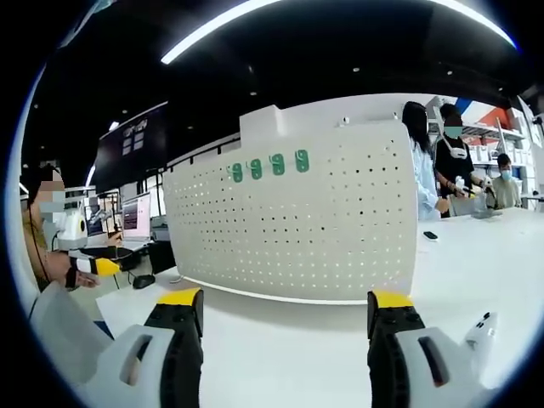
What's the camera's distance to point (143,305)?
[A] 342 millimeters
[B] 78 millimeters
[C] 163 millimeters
A

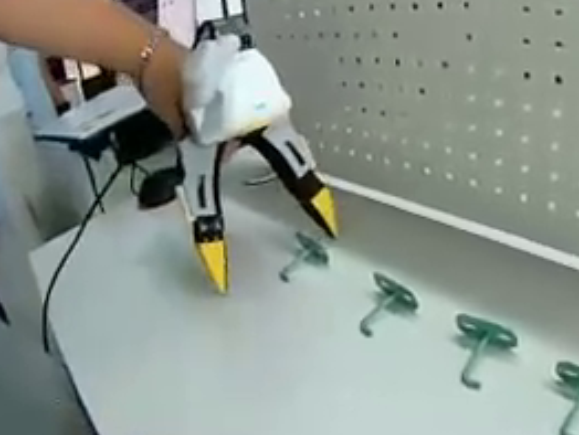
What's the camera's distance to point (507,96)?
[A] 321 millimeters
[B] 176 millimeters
A

